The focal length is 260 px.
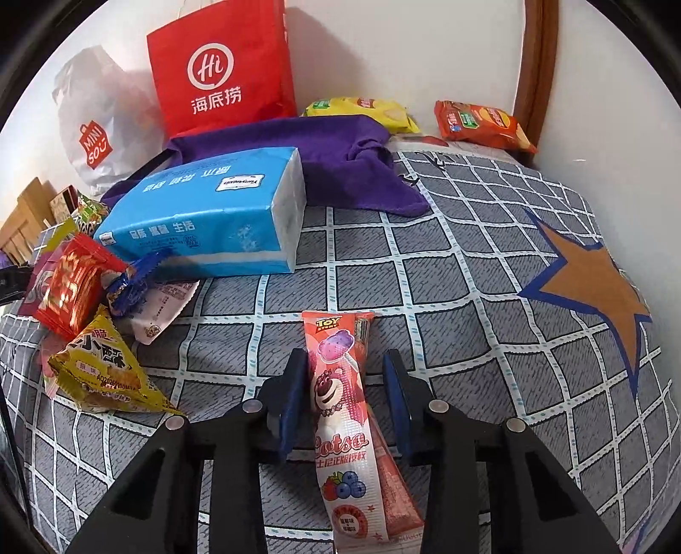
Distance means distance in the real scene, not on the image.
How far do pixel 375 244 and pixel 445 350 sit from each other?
0.088 metres

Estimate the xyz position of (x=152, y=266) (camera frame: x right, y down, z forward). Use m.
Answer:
(-0.116, -0.014, 0.125)

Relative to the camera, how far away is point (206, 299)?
0.151m

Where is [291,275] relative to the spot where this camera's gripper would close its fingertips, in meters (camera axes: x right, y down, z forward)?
(-0.035, -0.046, 0.032)

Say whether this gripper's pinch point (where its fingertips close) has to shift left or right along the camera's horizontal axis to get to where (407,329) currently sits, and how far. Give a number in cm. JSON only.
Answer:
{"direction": "right", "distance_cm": 3.1}

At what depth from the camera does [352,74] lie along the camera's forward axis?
361 mm

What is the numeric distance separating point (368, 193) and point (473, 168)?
0.531 ft

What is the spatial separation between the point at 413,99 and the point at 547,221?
1.183ft

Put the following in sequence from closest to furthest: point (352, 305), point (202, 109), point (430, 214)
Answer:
point (352, 305)
point (430, 214)
point (202, 109)

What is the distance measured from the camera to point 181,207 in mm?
124

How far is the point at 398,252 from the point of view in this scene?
172mm

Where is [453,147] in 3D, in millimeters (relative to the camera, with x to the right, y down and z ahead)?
(169, -225, 346)

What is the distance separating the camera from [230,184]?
0.430 feet

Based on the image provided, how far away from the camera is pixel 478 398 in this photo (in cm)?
10.2

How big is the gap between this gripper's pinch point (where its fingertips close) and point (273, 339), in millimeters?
42

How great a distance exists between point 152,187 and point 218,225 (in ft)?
0.281

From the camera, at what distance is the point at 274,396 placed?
0.082 m

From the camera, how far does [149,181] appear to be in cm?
15.4

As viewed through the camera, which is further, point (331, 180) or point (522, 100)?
point (522, 100)

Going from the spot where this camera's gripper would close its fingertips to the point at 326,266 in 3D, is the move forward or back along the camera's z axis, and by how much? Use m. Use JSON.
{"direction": "forward", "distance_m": 0.037}

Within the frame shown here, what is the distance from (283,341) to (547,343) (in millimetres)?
151

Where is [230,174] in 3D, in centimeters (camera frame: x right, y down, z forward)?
(-7.1, -7.1, 13.8)

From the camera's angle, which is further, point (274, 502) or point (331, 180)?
point (331, 180)

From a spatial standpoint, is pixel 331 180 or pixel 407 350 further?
pixel 331 180

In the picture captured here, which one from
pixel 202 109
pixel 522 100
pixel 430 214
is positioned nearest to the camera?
pixel 430 214

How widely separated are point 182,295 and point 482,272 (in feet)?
0.629

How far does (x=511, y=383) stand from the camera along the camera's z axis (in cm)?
10.2
